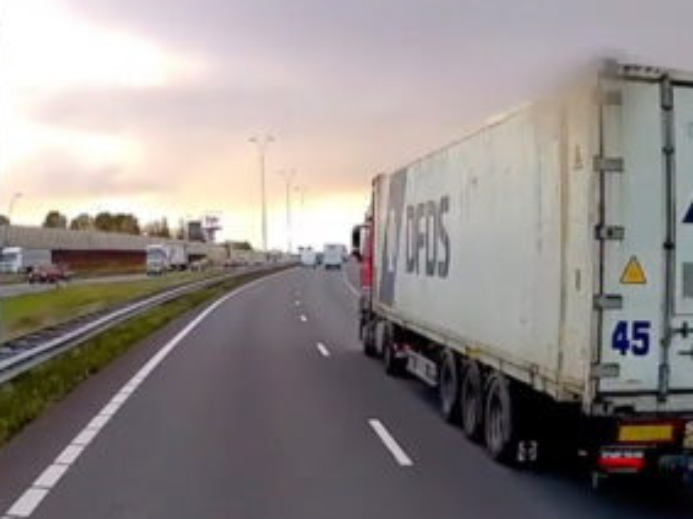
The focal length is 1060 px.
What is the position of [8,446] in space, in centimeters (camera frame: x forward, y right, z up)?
(1087, -347, -193)

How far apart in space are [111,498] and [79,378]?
9104 millimetres

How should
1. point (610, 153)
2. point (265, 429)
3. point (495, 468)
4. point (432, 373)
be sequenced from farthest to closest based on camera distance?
1. point (432, 373)
2. point (265, 429)
3. point (495, 468)
4. point (610, 153)

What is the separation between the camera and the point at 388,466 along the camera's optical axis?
9.88m

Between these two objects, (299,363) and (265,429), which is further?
(299,363)

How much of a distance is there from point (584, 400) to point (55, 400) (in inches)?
348

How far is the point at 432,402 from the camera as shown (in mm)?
14765

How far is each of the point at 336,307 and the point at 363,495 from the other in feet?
107

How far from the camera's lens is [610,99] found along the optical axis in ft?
26.3

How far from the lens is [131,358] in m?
20.8

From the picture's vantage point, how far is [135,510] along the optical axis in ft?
26.2

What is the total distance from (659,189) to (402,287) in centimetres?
816

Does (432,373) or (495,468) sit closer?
(495,468)

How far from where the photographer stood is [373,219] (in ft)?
65.5

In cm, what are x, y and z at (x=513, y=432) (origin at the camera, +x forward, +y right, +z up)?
(969, 153, -159)

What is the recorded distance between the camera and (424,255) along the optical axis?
14116mm

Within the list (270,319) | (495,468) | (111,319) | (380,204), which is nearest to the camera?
(495,468)

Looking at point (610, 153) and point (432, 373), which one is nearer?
point (610, 153)

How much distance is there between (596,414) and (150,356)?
47.9ft

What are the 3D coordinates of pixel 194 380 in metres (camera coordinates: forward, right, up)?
(16.76, -2.40, -1.92)

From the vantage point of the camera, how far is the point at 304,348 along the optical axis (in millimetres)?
22999

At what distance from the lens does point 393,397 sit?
15151mm

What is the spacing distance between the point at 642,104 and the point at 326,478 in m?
4.10
